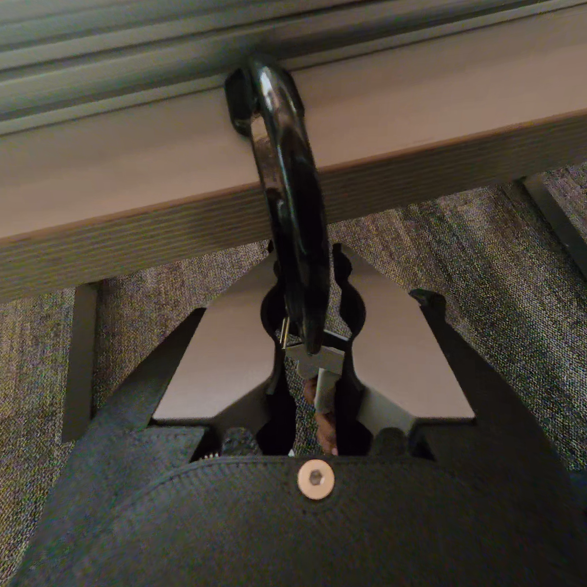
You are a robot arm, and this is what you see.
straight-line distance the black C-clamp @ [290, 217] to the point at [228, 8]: 8.0 centimeters
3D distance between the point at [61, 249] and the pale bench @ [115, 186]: 2.5 centimeters
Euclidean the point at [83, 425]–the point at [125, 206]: 82.9 centimeters
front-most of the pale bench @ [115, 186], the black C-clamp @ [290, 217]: the black C-clamp
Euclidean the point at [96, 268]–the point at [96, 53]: 6.7 centimeters
